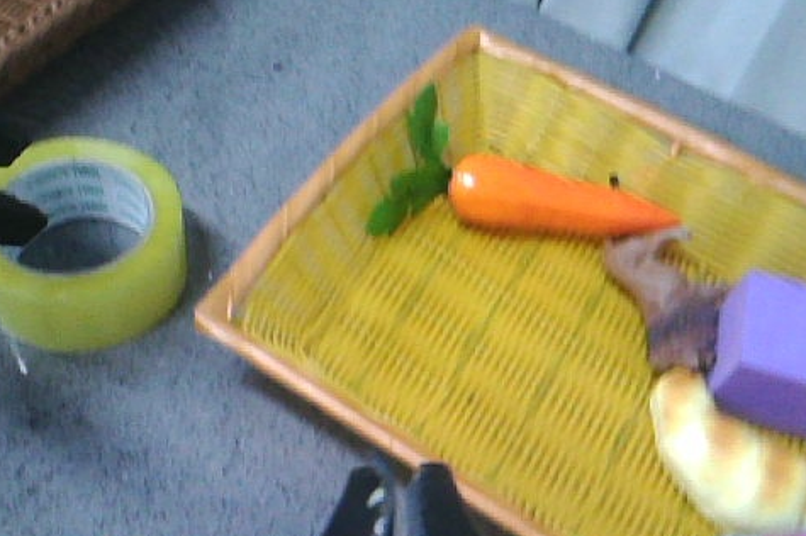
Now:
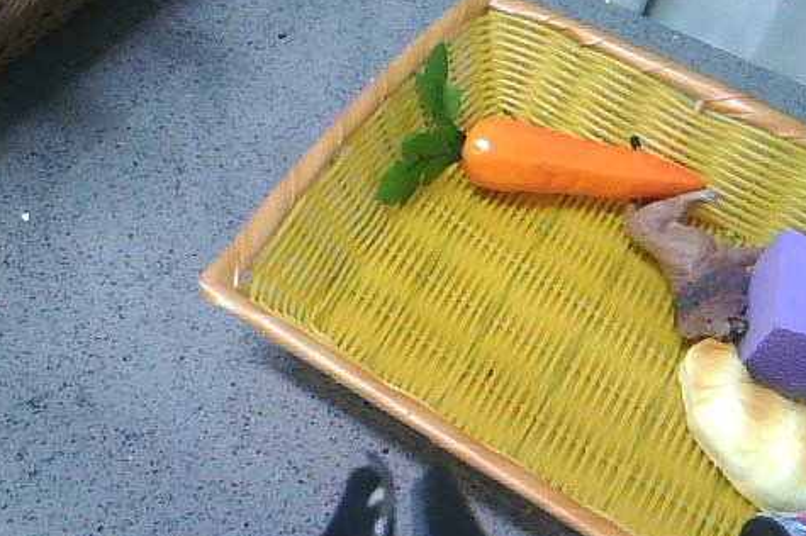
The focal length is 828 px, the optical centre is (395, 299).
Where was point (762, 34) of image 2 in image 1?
[737, 76]
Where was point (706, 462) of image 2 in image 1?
[673, 488]
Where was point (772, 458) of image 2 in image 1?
[735, 485]
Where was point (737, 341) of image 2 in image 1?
[705, 372]
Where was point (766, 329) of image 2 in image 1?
[731, 363]
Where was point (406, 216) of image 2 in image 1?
[393, 247]
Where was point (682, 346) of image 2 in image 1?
[654, 377]
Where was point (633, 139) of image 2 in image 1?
[612, 179]
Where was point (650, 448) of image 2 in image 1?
[621, 474]
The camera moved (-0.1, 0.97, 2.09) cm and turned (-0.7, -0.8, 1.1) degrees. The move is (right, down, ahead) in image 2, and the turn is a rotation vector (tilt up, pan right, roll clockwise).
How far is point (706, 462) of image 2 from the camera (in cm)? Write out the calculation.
Same point in image 1: (673, 488)
Lens distortion: small
With the camera's turn undone = (673, 488) rotated by (0.7, 0.8, -1.1) degrees = (689, 473)
Parallax in x = 689 − 706 = -17 px
Pixels from centre = 689 − 395 = 294 px
Depth = (focal length × move right − pixels from centre × move ahead) ÷ parallax = (828 × (-0.1) − 294 × 2.09) ÷ (-17) = (-82.8 − 614.46) ÷ (-17) = -697.26 ÷ (-17) = 41.0 cm
